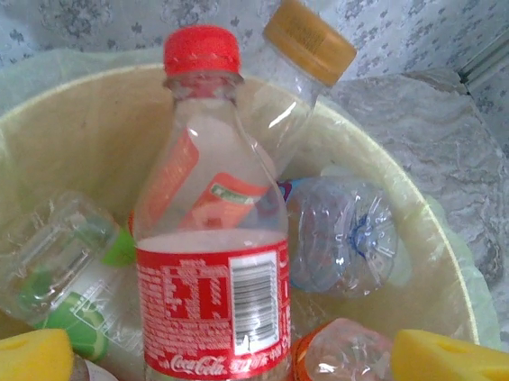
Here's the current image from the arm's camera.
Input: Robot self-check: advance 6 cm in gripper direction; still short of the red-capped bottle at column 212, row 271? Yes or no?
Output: No.
